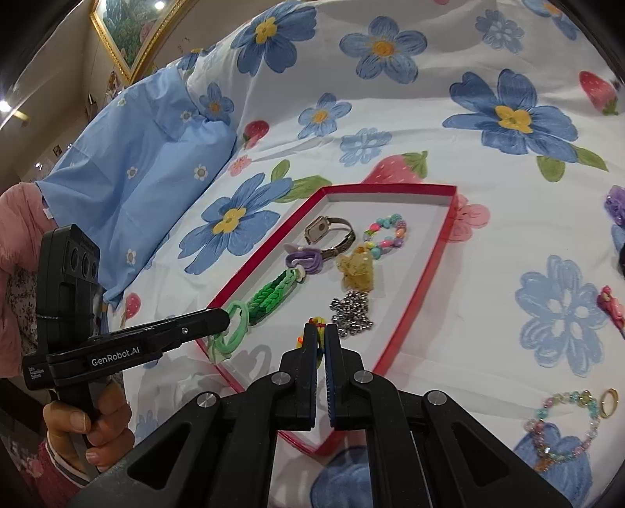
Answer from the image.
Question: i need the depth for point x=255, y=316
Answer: Roughly 25.0 centimetres.

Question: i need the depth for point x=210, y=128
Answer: Roughly 62.5 centimetres.

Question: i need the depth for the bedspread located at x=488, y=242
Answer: Roughly 19.0 centimetres.

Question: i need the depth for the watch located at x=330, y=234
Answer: Roughly 30.7 centimetres.

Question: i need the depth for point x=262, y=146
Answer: Roughly 58.5 centimetres.

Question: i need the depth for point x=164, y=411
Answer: Roughly 16.8 centimetres.

